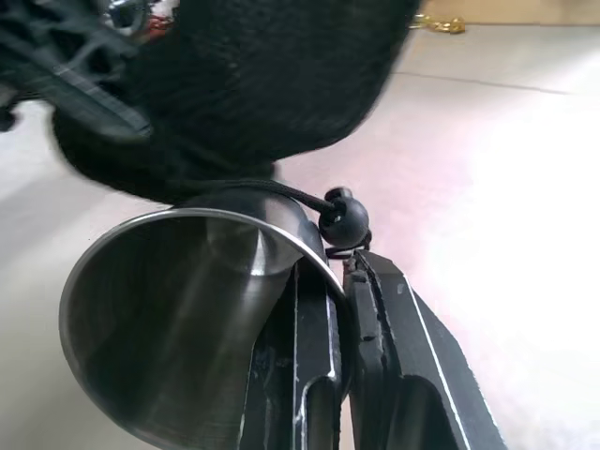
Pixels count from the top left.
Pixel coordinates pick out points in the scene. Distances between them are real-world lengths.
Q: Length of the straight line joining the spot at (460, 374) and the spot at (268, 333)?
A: 1.2 inches
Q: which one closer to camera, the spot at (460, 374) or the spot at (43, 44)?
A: the spot at (460, 374)
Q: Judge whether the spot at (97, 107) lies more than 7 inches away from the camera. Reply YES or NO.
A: NO
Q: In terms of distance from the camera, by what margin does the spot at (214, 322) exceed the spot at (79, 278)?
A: 1.7 inches
